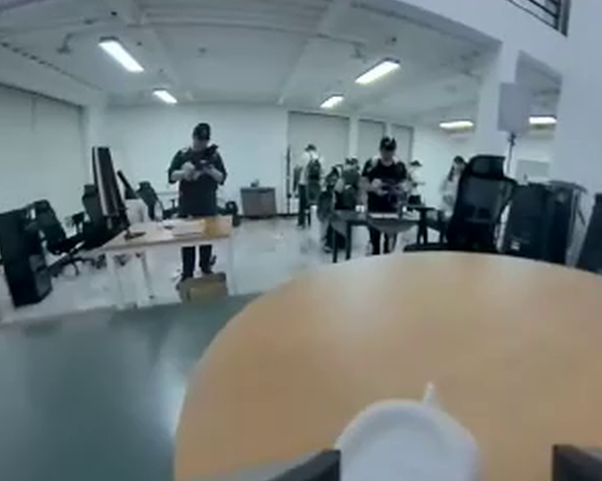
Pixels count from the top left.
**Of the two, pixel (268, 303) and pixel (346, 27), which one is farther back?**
Between pixel (268, 303) and pixel (346, 27), the greater distance from the camera belongs to pixel (346, 27).

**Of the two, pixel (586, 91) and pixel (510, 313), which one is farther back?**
Between pixel (586, 91) and pixel (510, 313), the greater distance from the camera belongs to pixel (586, 91).

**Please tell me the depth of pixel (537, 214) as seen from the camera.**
Pixel (537, 214) has a depth from the camera of 1.95 m.

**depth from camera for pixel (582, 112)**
The distance between the lens and pixel (582, 112) is 1.96 m.

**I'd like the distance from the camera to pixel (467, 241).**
Pixel (467, 241) appears at a camera distance of 1.84 m.

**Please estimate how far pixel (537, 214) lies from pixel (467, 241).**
Straight-line distance, pixel (537, 214) to pixel (467, 241): 0.77 m.

